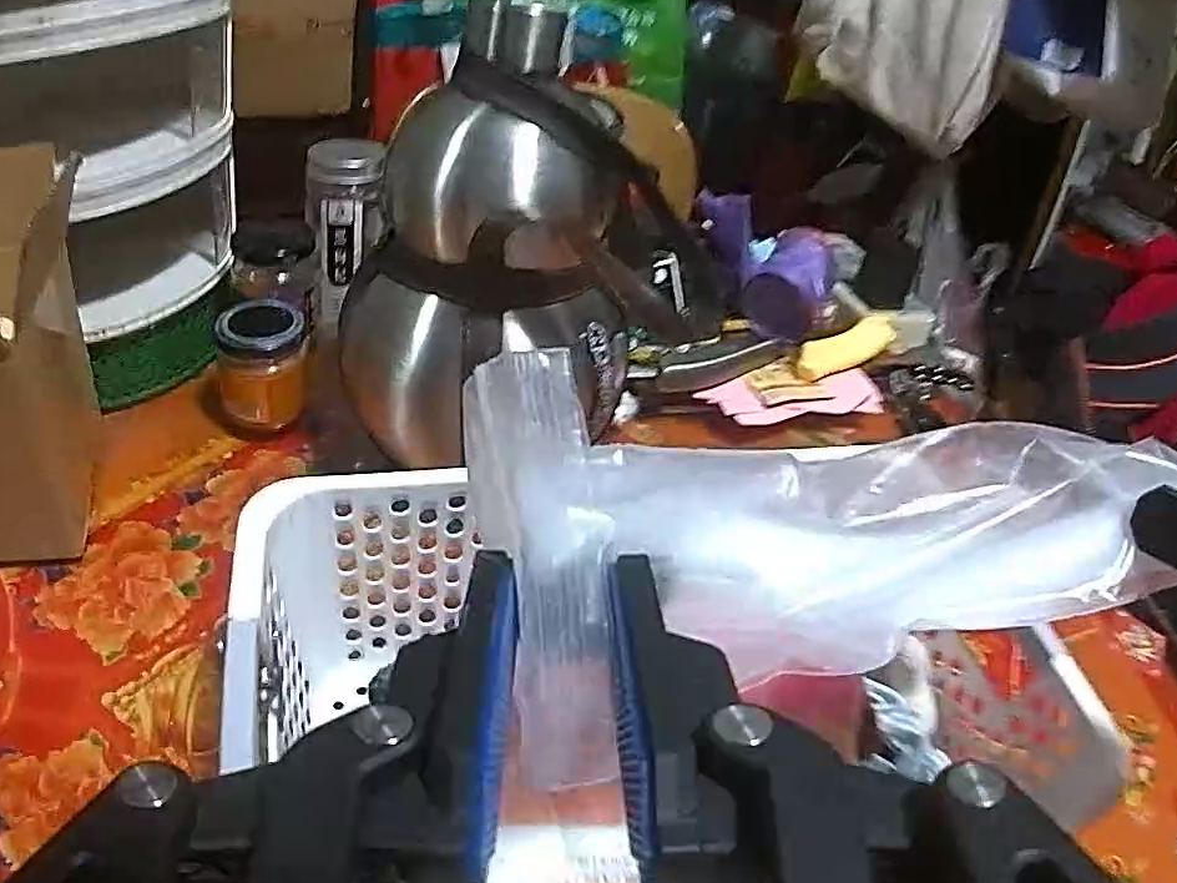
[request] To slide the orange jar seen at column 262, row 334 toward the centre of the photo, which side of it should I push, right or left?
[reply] Left.
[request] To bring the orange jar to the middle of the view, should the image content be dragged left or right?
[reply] Right.
